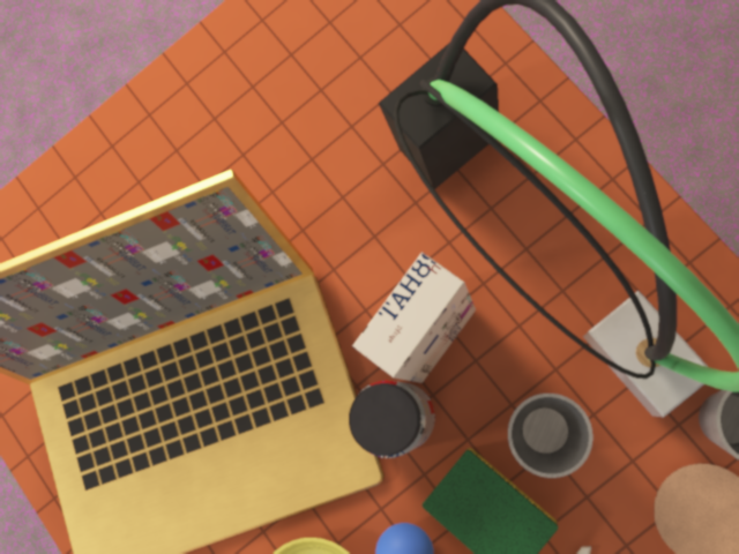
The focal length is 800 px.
| the laptop at (181, 374) depth (from camera) | 815 millimetres. |
| distance between the jar at (390, 418) and the cup at (550, 435) | 174 millimetres. |
| the jar at (390, 418) depth (from camera) | 670 millimetres. |
| farther item, pixel (490, 80) vs pixel (147, 421) | Pixel (147, 421). |
| point-to-point distance the laptop at (181, 374)–pixel (245, 227) | 202 millimetres. |
| measured distance the box at (417, 321) to pixel (147, 421) | 355 millimetres. |
